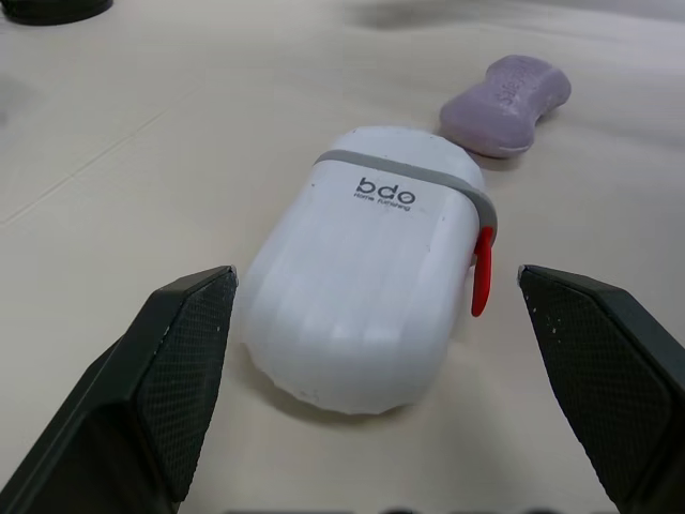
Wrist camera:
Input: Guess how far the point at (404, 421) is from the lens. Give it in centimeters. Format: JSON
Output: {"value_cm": 13.0}
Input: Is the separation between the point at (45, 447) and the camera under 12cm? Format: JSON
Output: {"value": true}
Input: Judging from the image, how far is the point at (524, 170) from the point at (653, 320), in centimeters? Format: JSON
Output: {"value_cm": 16.5}
